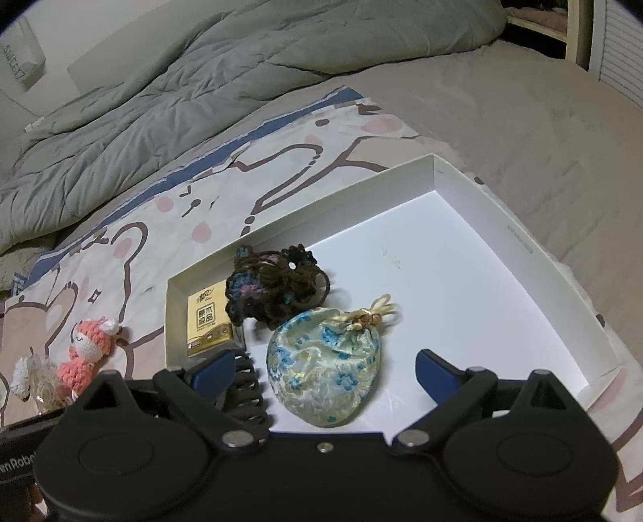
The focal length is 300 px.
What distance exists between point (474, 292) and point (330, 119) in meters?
0.361

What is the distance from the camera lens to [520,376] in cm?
18.9

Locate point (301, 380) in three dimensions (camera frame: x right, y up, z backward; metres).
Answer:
(-0.019, -0.073, -0.208)

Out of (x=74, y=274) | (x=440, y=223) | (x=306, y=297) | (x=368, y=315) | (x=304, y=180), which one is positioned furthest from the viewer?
(x=74, y=274)

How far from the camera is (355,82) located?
554 mm

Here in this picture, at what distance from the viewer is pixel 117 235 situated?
1.412ft

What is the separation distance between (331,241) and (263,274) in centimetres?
9.9

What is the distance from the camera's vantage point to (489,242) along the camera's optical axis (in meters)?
0.254

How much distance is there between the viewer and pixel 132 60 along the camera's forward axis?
0.674 metres

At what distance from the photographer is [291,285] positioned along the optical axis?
0.238 m

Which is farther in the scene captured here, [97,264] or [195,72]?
[195,72]

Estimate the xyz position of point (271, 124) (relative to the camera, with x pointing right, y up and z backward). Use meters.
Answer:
(-0.106, 0.294, -0.508)

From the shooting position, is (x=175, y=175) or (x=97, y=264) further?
(x=175, y=175)

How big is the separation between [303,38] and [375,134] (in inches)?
16.72

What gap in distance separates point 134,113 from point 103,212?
28.9 centimetres

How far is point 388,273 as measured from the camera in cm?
27.2

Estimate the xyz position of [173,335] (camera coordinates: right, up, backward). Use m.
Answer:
(-0.145, -0.053, -0.250)

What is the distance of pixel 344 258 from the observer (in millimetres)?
293

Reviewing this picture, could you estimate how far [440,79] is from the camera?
0.504 meters

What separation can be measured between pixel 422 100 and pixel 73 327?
2.365 ft

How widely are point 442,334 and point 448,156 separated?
218mm

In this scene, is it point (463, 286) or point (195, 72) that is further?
point (195, 72)

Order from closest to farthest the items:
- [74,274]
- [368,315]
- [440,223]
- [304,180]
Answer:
[368,315]
[440,223]
[304,180]
[74,274]
